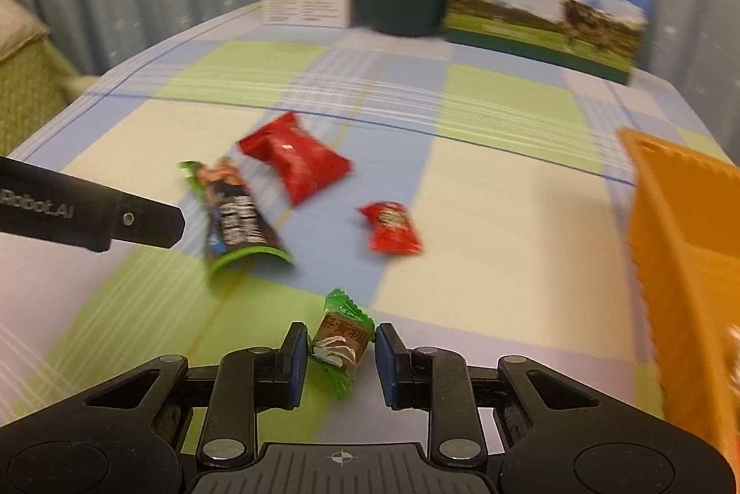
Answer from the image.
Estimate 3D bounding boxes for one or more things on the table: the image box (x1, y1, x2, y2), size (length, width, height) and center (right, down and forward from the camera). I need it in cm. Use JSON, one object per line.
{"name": "red snack packet", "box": [358, 201, 422, 255], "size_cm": [2.9, 2.8, 1.8], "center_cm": [1.2, -1.0, 22.2]}

